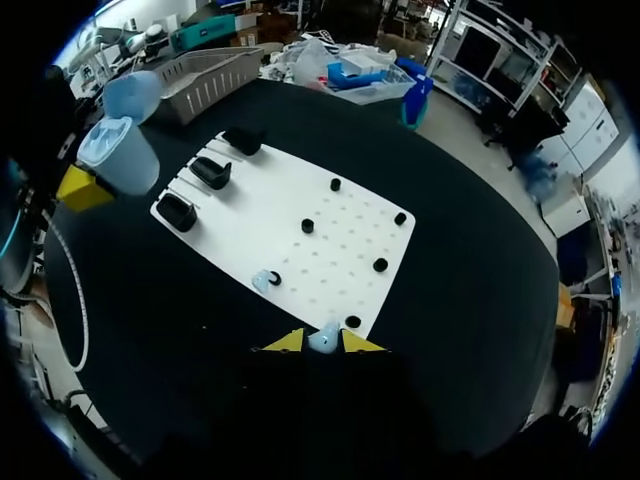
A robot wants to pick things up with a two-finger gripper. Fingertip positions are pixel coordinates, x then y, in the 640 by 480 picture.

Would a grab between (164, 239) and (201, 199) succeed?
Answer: Yes

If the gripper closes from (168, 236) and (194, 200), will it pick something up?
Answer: Yes

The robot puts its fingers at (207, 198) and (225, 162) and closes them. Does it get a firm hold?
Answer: Yes

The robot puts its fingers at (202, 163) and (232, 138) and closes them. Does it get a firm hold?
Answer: No

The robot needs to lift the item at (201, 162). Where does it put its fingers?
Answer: [[191, 201], [233, 158]]

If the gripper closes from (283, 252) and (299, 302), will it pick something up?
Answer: No

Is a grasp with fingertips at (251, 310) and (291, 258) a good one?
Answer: Yes

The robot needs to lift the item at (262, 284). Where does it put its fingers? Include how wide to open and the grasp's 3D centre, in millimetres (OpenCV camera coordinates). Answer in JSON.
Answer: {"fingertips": [[255, 272], [285, 295]], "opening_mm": 35, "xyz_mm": [-48, 29, 180]}

